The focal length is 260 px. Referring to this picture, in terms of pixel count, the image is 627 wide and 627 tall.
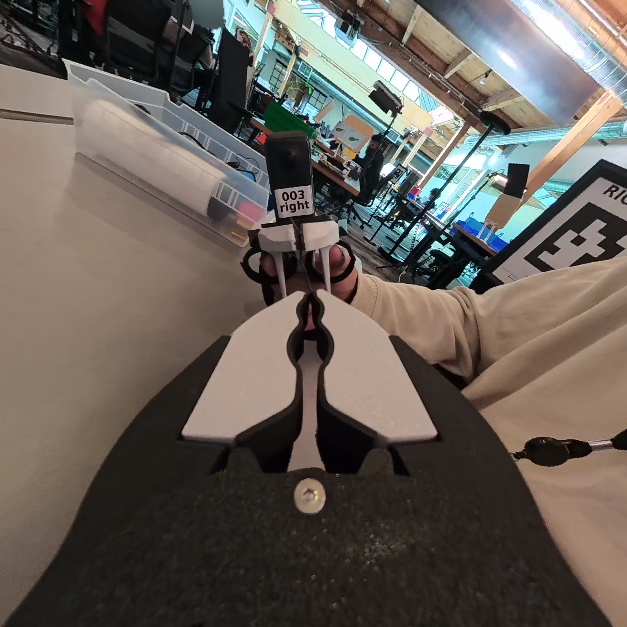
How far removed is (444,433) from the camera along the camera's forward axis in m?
0.06

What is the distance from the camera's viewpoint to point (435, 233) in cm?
310.1

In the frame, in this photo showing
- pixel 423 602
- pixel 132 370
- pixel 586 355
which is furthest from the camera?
pixel 586 355

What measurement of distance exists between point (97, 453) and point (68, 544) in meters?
0.14

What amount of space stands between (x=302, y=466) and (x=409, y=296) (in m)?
0.28

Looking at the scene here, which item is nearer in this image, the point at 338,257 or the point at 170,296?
the point at 338,257

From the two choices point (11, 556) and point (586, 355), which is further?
point (586, 355)

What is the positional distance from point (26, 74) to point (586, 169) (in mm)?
6627

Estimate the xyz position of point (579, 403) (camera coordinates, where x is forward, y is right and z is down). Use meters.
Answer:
(0.283, 0.286, 0.097)

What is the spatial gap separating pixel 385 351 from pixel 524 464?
12.40 inches

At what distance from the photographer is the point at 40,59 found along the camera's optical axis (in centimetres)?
240.8

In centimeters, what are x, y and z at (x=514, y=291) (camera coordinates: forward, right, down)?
(39.1, 29.9, -3.3)

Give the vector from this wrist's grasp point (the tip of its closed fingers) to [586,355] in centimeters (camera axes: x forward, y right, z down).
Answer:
(15.2, 30.8, 5.7)

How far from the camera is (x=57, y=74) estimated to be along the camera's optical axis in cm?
238.4

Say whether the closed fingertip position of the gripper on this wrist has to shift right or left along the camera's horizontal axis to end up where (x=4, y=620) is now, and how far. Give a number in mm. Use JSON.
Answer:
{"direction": "left", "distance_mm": 121}

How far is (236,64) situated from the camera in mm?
1760

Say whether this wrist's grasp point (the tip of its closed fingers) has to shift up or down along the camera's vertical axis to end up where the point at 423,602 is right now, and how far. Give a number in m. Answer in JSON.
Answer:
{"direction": "down", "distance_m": 0.051}

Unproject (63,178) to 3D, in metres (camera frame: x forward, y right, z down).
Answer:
(0.319, -0.303, -0.163)

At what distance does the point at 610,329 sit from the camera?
29.6cm

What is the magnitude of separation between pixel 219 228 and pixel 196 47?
3731 mm

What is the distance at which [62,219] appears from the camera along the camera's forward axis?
27.0 cm

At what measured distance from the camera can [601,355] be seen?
0.28 metres

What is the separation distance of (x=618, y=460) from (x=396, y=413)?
12.86 inches

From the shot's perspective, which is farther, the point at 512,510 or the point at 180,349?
the point at 180,349

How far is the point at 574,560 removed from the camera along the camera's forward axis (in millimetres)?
218

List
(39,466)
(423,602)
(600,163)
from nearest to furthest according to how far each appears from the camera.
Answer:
(423,602) → (39,466) → (600,163)

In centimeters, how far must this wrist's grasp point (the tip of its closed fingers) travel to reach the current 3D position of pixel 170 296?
19.4
